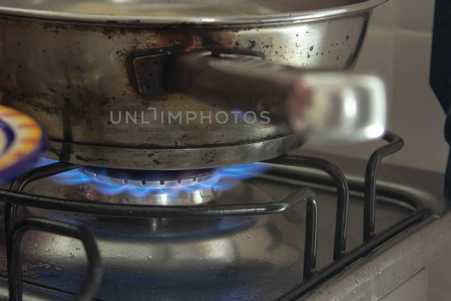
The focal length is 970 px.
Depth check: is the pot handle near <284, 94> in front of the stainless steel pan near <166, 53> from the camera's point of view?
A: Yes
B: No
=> A
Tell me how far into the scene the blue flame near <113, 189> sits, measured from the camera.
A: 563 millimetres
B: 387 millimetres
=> A
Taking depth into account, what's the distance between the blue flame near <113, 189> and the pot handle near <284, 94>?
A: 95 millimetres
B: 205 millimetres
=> B
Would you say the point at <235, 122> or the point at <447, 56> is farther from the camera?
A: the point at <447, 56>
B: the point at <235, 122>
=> A
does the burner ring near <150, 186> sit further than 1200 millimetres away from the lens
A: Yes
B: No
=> B
